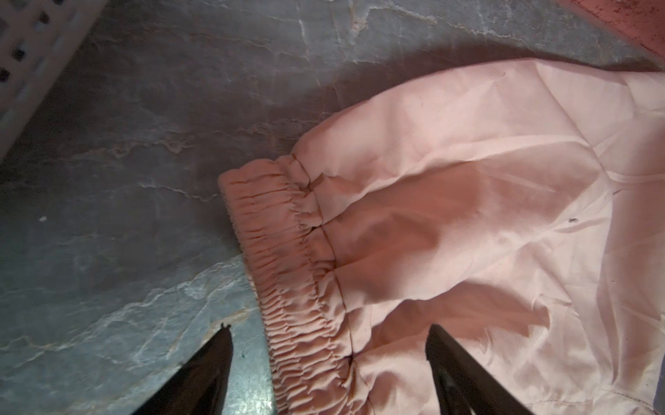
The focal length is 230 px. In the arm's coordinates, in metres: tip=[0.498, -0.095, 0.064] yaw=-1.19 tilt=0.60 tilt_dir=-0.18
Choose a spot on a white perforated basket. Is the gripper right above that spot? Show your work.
White perforated basket: pixel (65, 16)
Where the gripper would land: (316, 323)
Offset right in the picture ≈ -0.104 m
Offset up in the picture ≈ 0.129 m
Picture right, in the arm's axes = (cos(yaw), sin(yaw)) = (cos(-1.19), sin(-1.19)) = (0.372, -0.928)
Picture up, in the arm's axes = (-sin(yaw), cos(yaw)) = (0.928, 0.372)
Move = offset right × picture right + offset up × picture up = -0.104 × (0.372, -0.928) + 0.129 × (0.928, 0.372) = (0.081, 0.145) m
Goal = tip + move = (0.498, -0.095) + (0.081, 0.145) = (0.579, 0.050) m
Distance to move = √(0.081² + 0.145²) = 0.166 m
Lined up (within 0.02 m)? 0.166 ≥ 0.02, so no
